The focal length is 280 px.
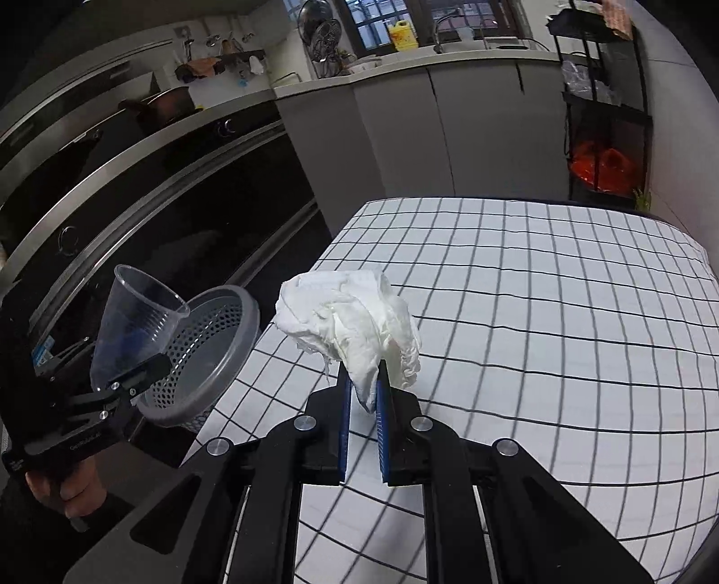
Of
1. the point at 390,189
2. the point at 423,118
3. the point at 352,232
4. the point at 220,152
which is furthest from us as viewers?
the point at 390,189

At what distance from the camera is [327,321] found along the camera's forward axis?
0.456 feet

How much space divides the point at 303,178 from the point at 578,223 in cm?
77.7

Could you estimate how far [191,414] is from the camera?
0.279m

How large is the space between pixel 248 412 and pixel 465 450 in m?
0.267

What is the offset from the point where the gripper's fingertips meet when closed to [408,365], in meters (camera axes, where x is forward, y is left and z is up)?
(0.017, -0.024, 0.005)

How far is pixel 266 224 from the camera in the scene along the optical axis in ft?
2.356

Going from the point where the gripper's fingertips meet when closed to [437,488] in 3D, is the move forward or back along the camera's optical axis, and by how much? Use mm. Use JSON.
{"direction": "back", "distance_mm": 77}

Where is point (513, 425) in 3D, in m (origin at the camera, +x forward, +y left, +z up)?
(0.184, -0.123, -0.095)

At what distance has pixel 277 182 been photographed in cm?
72.2

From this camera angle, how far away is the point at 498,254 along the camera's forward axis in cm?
33.2

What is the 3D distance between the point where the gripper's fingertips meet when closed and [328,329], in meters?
0.032

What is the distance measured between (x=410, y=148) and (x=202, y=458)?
4.240 feet

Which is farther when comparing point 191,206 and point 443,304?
point 191,206

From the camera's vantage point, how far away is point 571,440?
153mm

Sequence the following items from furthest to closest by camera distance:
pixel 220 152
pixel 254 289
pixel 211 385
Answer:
pixel 254 289
pixel 220 152
pixel 211 385

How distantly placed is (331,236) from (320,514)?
36.05 inches

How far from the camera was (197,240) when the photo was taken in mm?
544

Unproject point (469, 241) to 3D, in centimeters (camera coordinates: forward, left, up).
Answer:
(37.1, -15.7, 9.5)

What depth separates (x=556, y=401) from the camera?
0.182 meters

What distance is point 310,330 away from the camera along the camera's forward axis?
0.139m

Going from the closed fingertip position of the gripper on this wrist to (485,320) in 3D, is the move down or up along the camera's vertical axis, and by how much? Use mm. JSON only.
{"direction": "up", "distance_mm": 22}

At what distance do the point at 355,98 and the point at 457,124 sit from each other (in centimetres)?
46.5

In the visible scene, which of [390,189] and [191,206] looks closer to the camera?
[191,206]

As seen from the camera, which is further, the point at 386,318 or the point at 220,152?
the point at 220,152

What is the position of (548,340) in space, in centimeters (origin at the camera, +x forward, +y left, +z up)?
(22.5, -18.4, -3.3)

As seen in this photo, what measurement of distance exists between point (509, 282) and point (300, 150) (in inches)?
30.57
